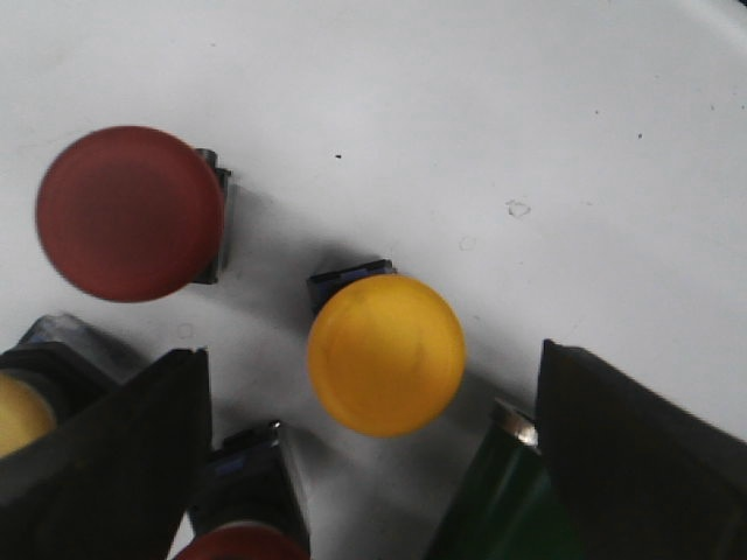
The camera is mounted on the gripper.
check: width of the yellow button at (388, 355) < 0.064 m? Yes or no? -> yes
